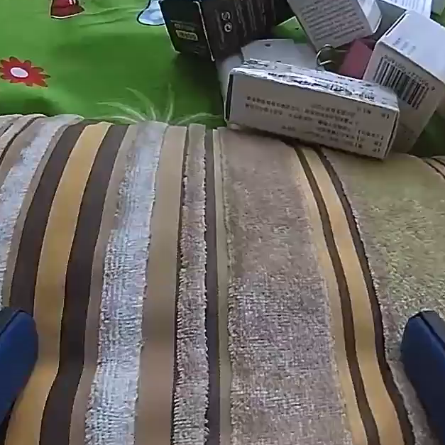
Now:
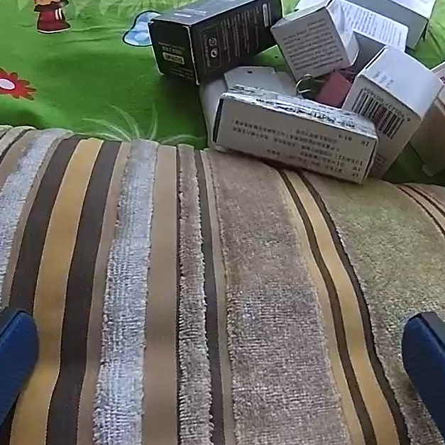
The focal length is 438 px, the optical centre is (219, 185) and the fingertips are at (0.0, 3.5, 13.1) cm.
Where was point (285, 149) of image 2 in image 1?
[301, 125]
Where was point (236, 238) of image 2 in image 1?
[242, 224]
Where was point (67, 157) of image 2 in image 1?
[71, 144]
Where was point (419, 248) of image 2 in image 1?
[442, 233]
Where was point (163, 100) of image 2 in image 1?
[180, 79]
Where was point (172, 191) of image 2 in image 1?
[176, 176]
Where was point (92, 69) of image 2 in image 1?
[105, 51]
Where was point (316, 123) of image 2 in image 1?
[332, 96]
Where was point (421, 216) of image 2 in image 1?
out of view
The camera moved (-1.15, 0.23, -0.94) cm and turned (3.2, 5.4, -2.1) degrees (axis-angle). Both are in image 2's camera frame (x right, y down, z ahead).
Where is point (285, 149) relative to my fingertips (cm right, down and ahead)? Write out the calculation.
Match in image 1: (301, 125)
Lens distortion: small
With the camera's turn undone = (301, 125) rotated by (-3.2, -5.4, 2.1) degrees = (260, 153)
Shift in x = 260 - 285 = -25 px
Pixels from centre = 260 - 219 = 41 px
Depth = (focal length * move right - pixels from centre * move ahead) / shift = (438 * (-1.15) - 41 * (-0.94)) / (-25) = (-503.7 - (-38.54)) / (-25) = -465.16 / (-25) = 18.6 cm
Right of the camera = (x - centre x) * depth / focal length = (285 - 219) * 18.6 / 438 = 2.8 cm
Down from the camera = (y - centre y) * depth / focal length = (149 - 185) * 18.6 / 438 = -1.5 cm
Offset = (right, down, depth) - fingertips = (2.8, -1.5, 18.6) - (0.0, 3.5, 13.1) = (2.8, -5.0, 5.5) cm
Would closing now pinch that exact spot? no
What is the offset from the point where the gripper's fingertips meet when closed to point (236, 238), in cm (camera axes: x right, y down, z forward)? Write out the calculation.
Match in image 1: (242, 224)
Lens distortion: small
With the camera's turn undone = (242, 224) rotated by (-3.2, -5.4, 2.1) degrees = (199, 249)
Shift in x = 199 - 236 = -37 px
Pixels from centre = 199 - 219 = -20 px
Depth = (focal length * move right - pixels from centre * move ahead) / shift = (438 * (-1.15) - (-20) * (-0.94)) / (-37) = (-503.7 - 18.8) / (-37) = -522.5 / (-37) = 14.1 cm
Right of the camera = (x - centre x) * depth / focal length = (236 - 219) * 14.1 / 438 = 0.5 cm
Down from the camera = (y - centre y) * depth / focal length = (238 - 185) * 14.1 / 438 = 1.7 cm
Offset = (right, down, depth) - fingertips = (0.5, 1.7, 14.1) - (0.0, 3.5, 13.1) = (0.5, -1.8, 1.0) cm
Would closing now pinch that exact spot? maybe
